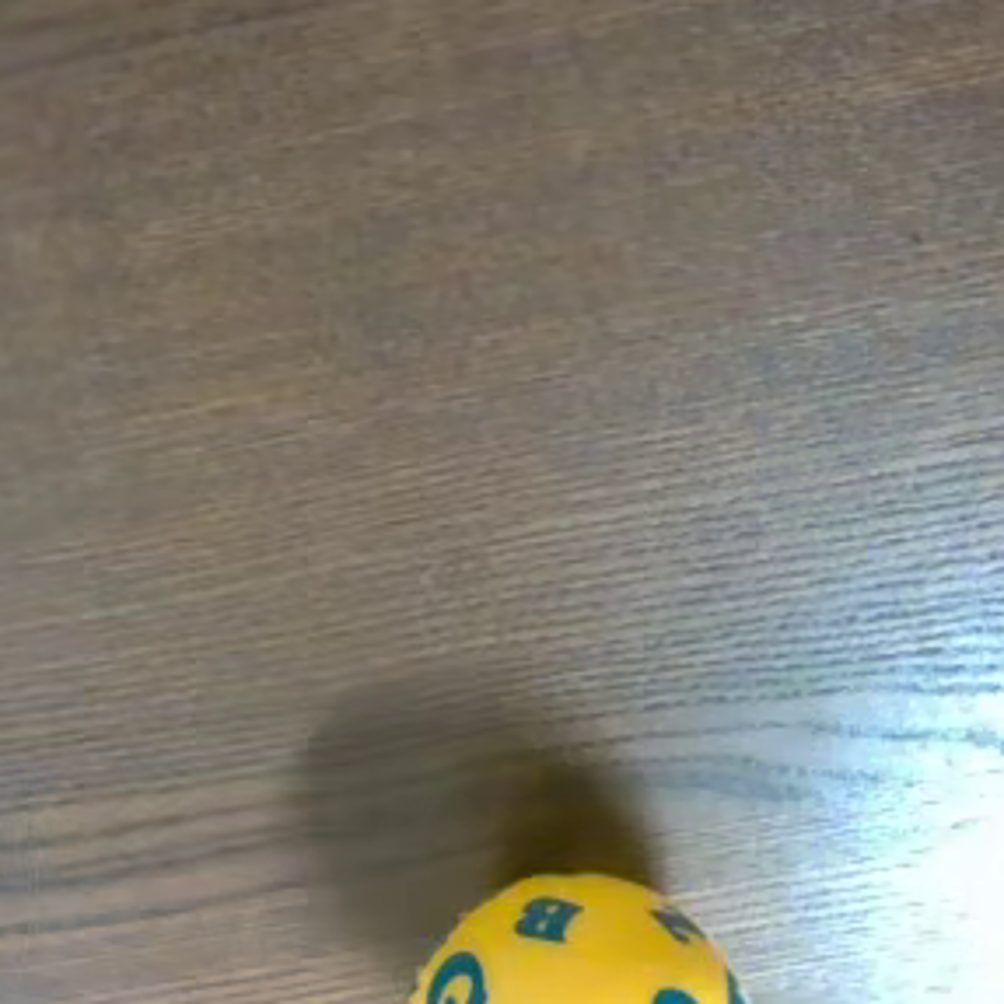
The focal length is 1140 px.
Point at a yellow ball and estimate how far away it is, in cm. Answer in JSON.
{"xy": [575, 949], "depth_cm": 19.3}
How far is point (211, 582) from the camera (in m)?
0.224
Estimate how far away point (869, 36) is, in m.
0.206
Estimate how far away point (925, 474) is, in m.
0.222
